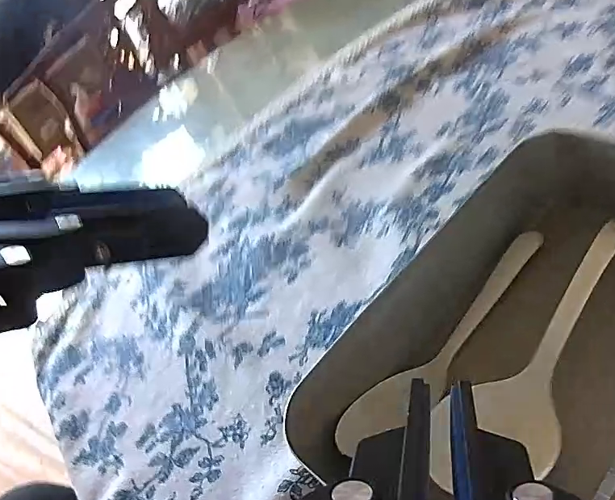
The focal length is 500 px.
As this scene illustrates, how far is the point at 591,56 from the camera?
0.366m

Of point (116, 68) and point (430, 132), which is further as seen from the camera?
point (116, 68)

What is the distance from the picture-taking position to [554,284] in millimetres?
232

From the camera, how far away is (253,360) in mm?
293

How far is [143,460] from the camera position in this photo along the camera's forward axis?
0.930ft

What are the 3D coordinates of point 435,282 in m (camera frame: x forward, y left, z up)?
(0.229, -0.060, -0.015)

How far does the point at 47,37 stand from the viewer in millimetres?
1419

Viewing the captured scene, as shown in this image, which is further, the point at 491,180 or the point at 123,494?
the point at 123,494

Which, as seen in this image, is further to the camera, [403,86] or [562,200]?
[403,86]

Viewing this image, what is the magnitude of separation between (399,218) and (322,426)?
163mm

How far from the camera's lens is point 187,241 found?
0.547 feet

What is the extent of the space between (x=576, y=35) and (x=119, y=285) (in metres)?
0.492

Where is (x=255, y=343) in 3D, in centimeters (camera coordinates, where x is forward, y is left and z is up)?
(30.5, 3.3, -5.7)

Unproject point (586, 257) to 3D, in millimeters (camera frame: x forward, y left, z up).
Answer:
(219, -137, -3)

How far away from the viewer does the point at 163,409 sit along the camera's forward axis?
0.305 m

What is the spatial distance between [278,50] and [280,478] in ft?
2.053

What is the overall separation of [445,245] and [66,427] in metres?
0.313

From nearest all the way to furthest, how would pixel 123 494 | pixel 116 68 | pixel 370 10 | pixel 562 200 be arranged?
pixel 562 200 → pixel 123 494 → pixel 370 10 → pixel 116 68

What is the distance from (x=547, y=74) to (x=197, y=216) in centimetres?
34.5

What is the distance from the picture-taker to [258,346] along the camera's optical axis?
301 mm

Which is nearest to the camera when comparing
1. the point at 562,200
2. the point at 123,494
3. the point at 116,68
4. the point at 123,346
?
the point at 562,200

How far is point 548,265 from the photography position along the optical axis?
0.793ft

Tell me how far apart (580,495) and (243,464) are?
0.555 feet
